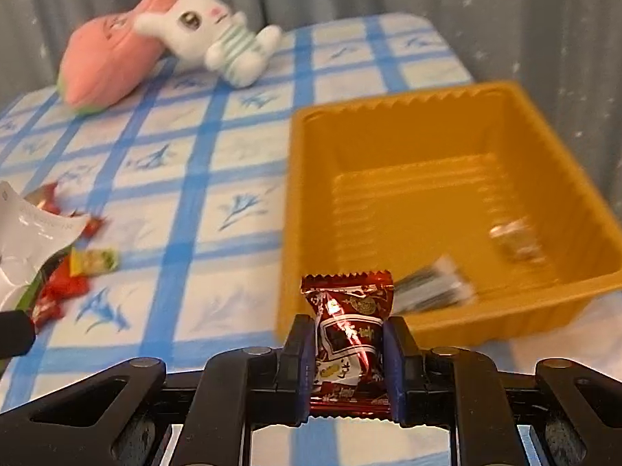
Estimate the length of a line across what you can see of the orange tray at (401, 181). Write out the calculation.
Actual span ≈ 21.4 cm
Edges: (284, 237), (604, 199)
Span in pixels = √((604 − 284)² + (237 − 199)²) = 322 px
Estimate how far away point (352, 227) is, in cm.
43.1
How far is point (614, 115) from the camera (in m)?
1.103
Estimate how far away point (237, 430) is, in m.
0.068
